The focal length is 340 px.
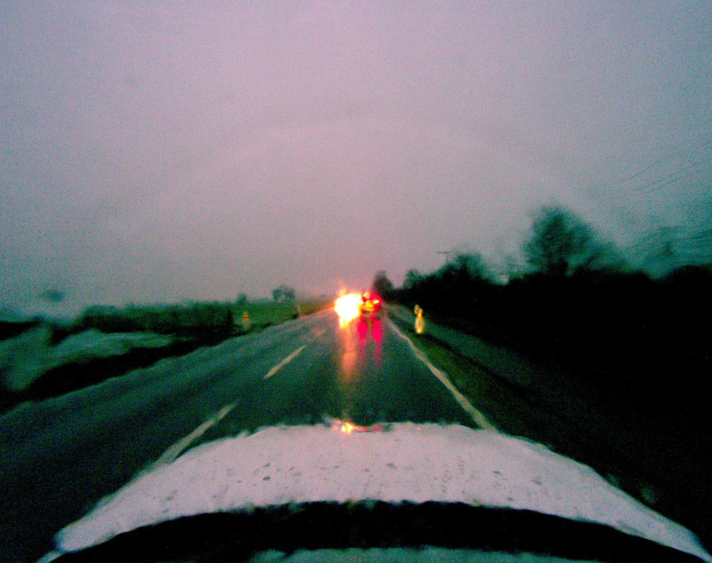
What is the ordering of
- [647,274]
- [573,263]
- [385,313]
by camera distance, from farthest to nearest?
[385,313] > [573,263] > [647,274]

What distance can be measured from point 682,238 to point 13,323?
45.1 meters

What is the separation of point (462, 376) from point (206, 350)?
8.57 meters

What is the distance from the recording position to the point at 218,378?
669 centimetres

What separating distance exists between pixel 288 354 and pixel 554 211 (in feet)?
50.0

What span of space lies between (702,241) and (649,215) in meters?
2.30

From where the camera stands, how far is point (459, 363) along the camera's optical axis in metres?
7.98

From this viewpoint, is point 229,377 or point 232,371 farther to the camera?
point 232,371

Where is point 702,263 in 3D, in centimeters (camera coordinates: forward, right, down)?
(585, 605, -30)

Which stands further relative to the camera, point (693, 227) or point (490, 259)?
point (490, 259)

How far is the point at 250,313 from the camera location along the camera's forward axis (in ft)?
58.4

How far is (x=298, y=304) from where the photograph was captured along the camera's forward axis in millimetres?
31899

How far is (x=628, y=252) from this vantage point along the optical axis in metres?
8.37

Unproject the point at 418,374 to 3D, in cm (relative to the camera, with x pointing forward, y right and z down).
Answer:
(656, 122, 181)

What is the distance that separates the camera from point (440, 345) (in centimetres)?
1104

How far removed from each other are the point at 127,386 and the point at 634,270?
37.3ft

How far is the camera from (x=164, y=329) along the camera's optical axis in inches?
1163

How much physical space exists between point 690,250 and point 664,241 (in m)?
2.35

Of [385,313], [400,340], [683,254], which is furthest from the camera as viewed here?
[385,313]

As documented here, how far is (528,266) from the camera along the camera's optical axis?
19.2m

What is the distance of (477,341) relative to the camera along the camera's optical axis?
39.4ft

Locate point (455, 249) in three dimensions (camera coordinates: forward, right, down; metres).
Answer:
(35.63, 10.39, -3.22)
